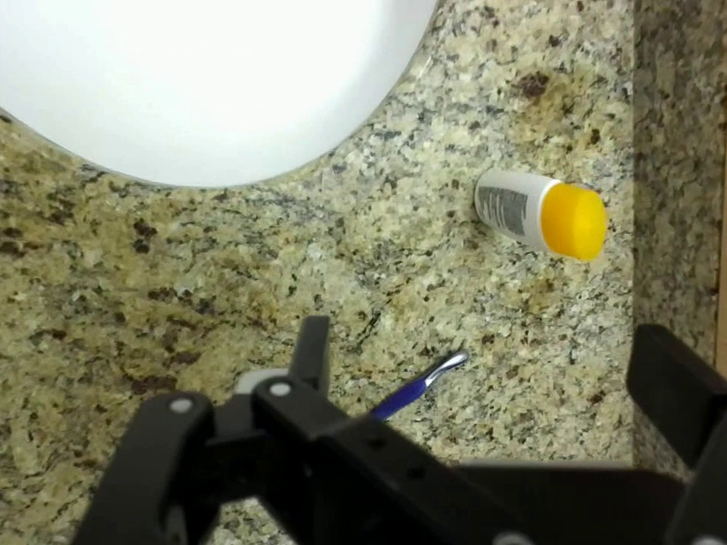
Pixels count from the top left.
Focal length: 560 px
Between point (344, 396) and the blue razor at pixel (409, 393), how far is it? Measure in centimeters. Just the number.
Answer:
4.8
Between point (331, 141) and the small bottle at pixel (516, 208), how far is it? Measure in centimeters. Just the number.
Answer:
12.4
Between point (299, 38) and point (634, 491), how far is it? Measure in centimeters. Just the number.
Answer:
31.7
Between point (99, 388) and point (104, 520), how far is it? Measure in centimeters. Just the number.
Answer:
31.6
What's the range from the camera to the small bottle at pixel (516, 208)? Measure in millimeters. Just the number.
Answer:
322
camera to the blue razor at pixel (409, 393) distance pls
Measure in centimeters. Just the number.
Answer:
40.5
